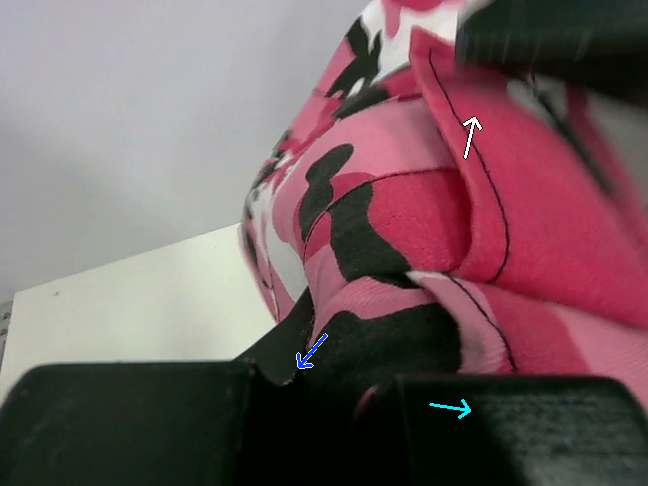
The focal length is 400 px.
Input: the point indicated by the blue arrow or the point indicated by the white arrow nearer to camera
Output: the point indicated by the blue arrow
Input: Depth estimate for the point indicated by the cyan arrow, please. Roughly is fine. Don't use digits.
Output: three centimetres
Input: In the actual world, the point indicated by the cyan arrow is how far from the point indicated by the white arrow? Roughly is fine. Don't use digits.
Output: nine centimetres
